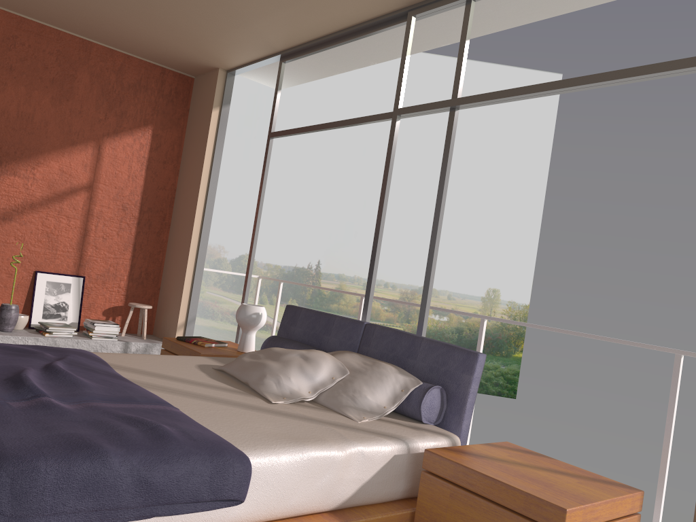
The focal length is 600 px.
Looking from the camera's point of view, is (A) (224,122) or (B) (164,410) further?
(A) (224,122)

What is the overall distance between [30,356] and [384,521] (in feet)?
5.91

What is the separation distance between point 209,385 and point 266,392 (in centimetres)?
31

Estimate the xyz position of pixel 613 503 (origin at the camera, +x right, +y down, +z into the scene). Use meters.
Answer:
(0.94, 0.86, 2.14)

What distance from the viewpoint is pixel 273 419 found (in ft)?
8.23

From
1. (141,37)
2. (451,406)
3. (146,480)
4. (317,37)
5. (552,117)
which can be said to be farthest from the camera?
(552,117)

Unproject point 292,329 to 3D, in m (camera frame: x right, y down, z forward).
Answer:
(-0.37, 0.46, 4.03)

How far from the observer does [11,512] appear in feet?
5.01

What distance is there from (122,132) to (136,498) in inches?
206

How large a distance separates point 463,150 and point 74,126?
19015 millimetres

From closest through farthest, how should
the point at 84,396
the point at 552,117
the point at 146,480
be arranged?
the point at 146,480 → the point at 84,396 → the point at 552,117

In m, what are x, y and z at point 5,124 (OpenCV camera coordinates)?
(-3.16, -1.26, 5.56)

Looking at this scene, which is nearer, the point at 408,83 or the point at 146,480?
the point at 146,480

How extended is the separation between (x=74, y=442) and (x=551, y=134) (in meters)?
23.9

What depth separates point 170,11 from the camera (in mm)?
4988

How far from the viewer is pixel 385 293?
910 inches

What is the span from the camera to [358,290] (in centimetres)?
2311

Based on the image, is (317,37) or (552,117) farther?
(552,117)

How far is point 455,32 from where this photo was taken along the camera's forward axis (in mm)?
4554

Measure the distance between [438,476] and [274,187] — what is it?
21393 mm

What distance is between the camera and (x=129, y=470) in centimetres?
172

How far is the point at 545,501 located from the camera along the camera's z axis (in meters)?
2.00

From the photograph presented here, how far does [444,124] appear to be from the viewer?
76.5 ft
